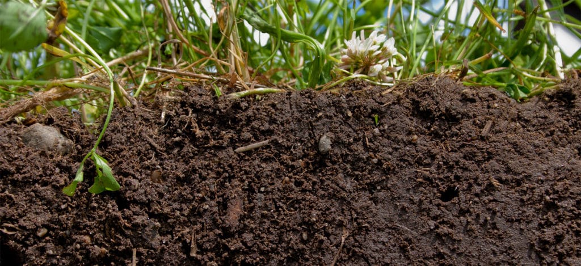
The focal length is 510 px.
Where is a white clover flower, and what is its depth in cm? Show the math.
Pixel: (370, 55)
Endpoints: (341, 51), (403, 58)
Size in the image = √((403 - 341)² + (58 - 51)²) = 62 px
Actual size ≈ 1.9 cm
Depth = focal length · actual size / size in the image = 510 · 1.9 / 62 = 15.6 cm
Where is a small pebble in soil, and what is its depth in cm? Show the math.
Pixel: (46, 139)
Endpoints: (22, 131), (72, 147)
Size in the image = √((72 - 22)² + (147 - 131)²) = 52 px
Actual size ≈ 1.5 cm
Depth = focal length · actual size / size in the image = 510 · 1.5 / 52 = 14.7 cm
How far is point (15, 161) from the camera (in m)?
0.139
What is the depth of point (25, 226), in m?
0.137
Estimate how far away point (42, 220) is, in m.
0.138
